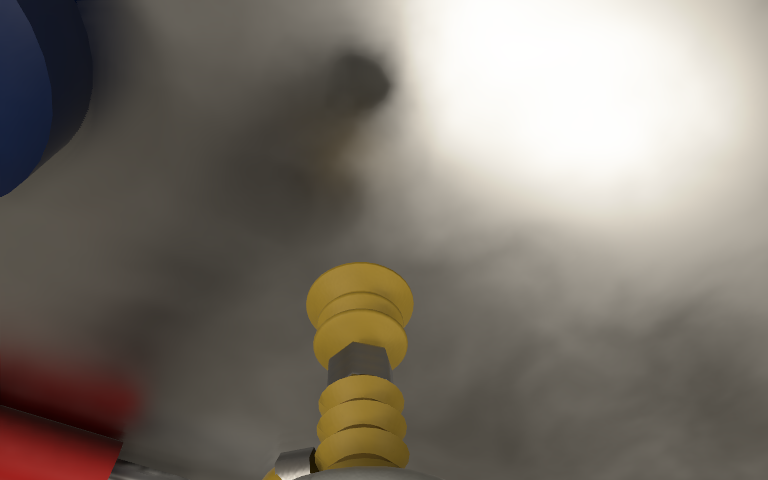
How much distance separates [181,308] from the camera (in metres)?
0.16

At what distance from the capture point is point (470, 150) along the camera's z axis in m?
0.14

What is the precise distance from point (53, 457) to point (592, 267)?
0.600 feet

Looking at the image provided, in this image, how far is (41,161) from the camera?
0.383 feet

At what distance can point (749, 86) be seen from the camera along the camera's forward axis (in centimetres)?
13.4

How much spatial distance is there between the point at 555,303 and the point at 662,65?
0.248 ft

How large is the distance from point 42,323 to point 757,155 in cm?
21.3

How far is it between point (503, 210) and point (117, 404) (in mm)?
147

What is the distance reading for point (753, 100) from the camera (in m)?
0.14

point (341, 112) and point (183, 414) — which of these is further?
point (183, 414)

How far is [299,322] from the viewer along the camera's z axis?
169 mm

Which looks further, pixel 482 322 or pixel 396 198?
pixel 482 322

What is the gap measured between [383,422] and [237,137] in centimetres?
8.1

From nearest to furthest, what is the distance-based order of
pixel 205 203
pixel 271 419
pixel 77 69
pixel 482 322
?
pixel 77 69, pixel 205 203, pixel 482 322, pixel 271 419

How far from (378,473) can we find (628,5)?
4.51 inches

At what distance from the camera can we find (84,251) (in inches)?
5.93

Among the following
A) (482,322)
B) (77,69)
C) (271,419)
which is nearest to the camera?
(77,69)

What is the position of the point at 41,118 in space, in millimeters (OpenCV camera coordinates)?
(-70, -25, 108)

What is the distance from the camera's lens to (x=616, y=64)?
0.13m

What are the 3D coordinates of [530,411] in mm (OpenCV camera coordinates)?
(55, 64, 198)

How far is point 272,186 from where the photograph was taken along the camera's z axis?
142 millimetres

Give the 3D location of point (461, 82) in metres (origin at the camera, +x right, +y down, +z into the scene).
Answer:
(0.019, -0.038, 0.129)

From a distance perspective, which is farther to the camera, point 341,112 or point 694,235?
point 694,235
